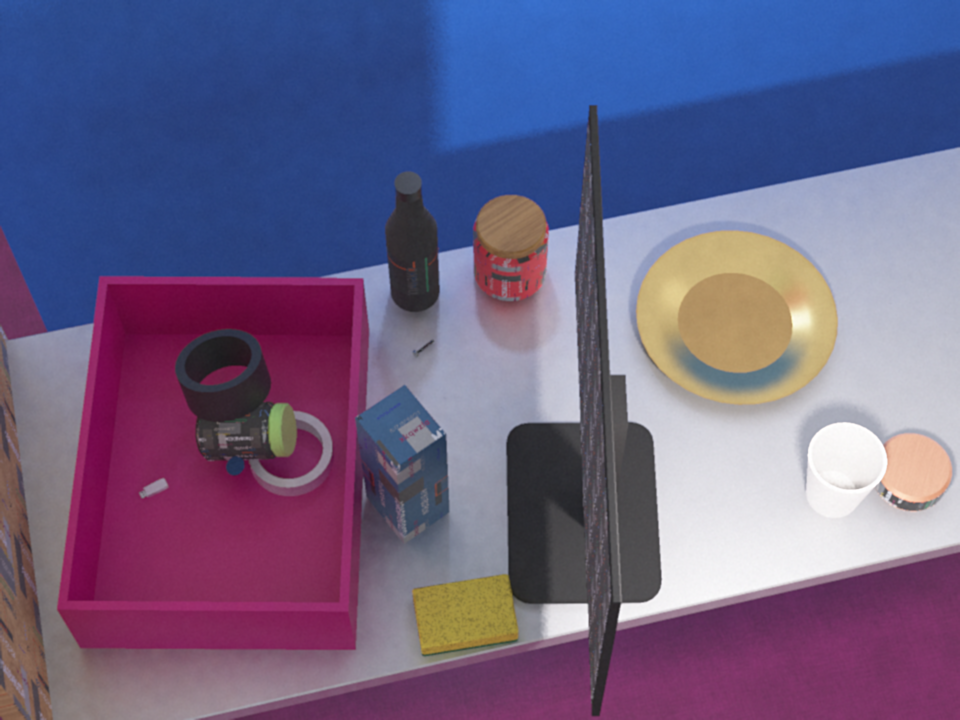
- Estimate how far from the lens the jar located at (249, 434) is.
(A) 422 cm (B) 921 cm (C) 193 cm
- (C)
- Which is at a greater distance from the camera, point (608, 610) or the plate located at (737, 317)?
(A) the plate located at (737, 317) (B) point (608, 610)
- (A)
- Estimate how far from the lens the cup located at (843, 468) is.
(A) 199 cm (B) 109 cm
- (A)
- What's the camera depth reading for point (437, 381)?
(A) 207 cm (B) 143 cm
- (A)
